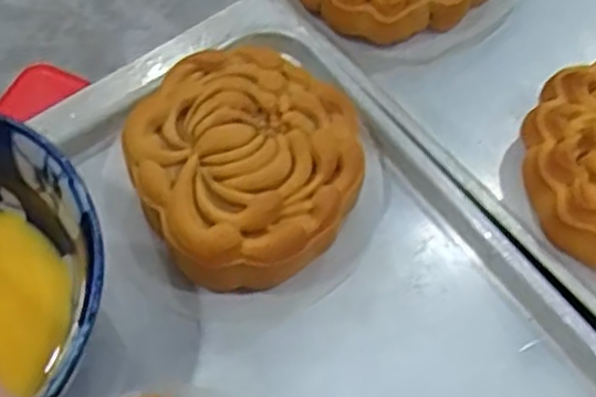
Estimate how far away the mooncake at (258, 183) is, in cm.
26.0
